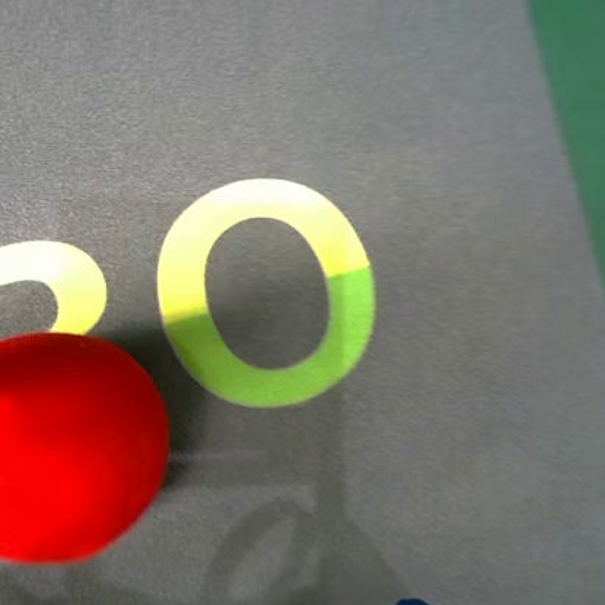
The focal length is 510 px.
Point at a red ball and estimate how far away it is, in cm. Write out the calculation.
Position in the image: (46, 452)
Endpoints: (47, 333), (47, 561)
Span in pixels = 561 - 333 = 228 px
Physical span ≈ 3.3 cm
Distance = focal length · physical span / span in pixels = 510 · 3.3 / 228 = 7.4 cm
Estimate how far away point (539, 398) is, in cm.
10.7
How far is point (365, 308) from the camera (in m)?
0.102
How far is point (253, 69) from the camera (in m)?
0.100
